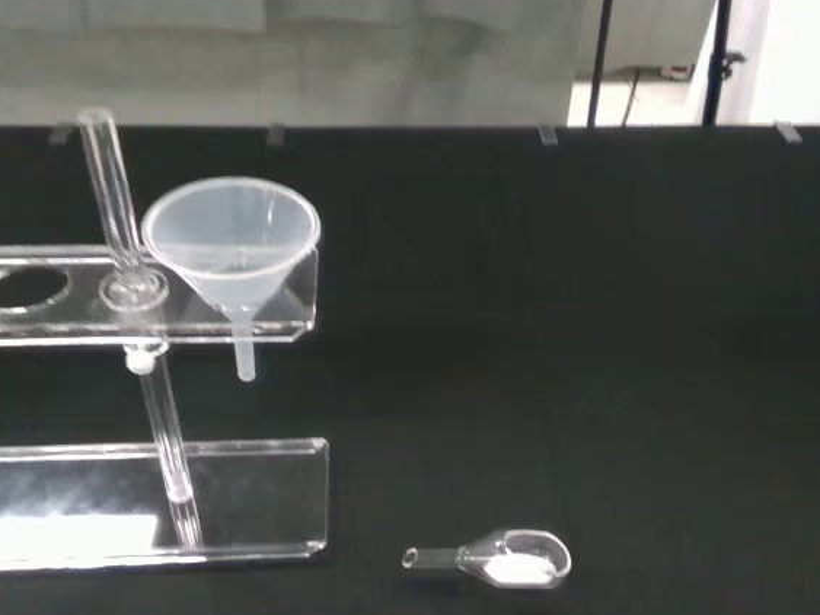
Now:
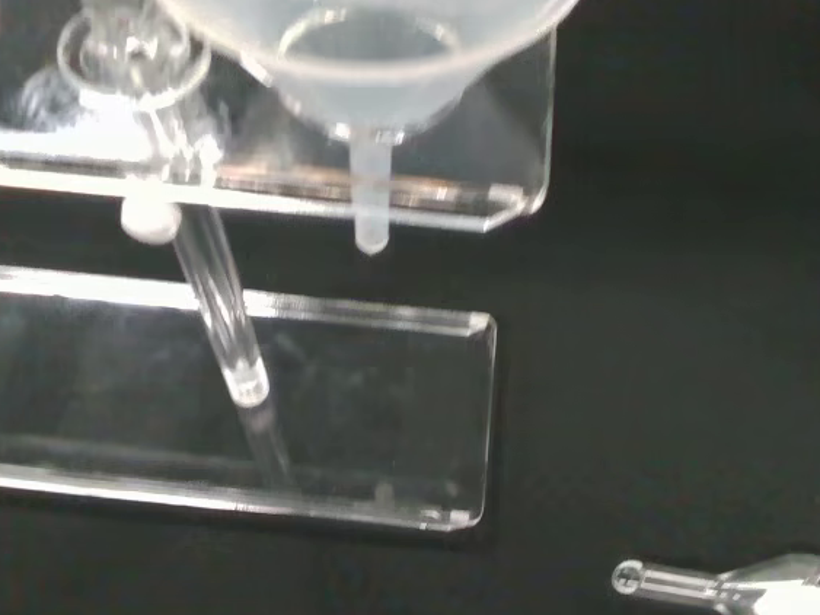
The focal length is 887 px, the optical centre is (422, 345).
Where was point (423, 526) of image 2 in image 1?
[290, 556]
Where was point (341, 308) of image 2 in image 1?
[235, 445]
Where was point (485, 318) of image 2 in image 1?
[322, 440]
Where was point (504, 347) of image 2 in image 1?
[335, 457]
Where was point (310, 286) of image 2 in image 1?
[217, 435]
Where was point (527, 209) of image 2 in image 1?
[306, 327]
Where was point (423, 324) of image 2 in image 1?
[285, 449]
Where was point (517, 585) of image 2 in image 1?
[349, 577]
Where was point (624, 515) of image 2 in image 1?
[409, 534]
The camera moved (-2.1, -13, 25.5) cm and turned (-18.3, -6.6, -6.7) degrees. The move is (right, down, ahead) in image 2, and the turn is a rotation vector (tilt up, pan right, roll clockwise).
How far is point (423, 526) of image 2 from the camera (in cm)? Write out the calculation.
Match in image 1: (290, 556)
Lens distortion: small
Without the rotation = (290, 556) rotated by (18.3, 6.6, 6.7) degrees = (389, 258)
Parallax in y = 258 - 526 = -268 px
Pixels from centre = 258 - 345 = -87 px
Depth = (focal length * move down - pixels from centre * move ahead) / parallax = (887 * (-13) - (-87) * 25.5) / (-268) = (-11531 - (-2218.5)) / (-268) = -9312.5 / (-268) = 34.7 cm
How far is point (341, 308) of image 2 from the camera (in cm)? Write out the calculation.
Match in image 1: (235, 445)
Lens distortion: small
Without the rotation = (235, 445) rotated by (18.3, 6.6, 6.7) degrees = (344, 143)
Parallax in y = 143 - 308 = -165 px
Pixels from centre = 143 - 345 = -202 px
Depth = (focal length * move down - pixels from centre * move ahead) / parallax = (887 * (-13) - (-202) * 25.5) / (-165) = (-11531 - (-5151)) / (-165) = -6380 / (-165) = 38.7 cm
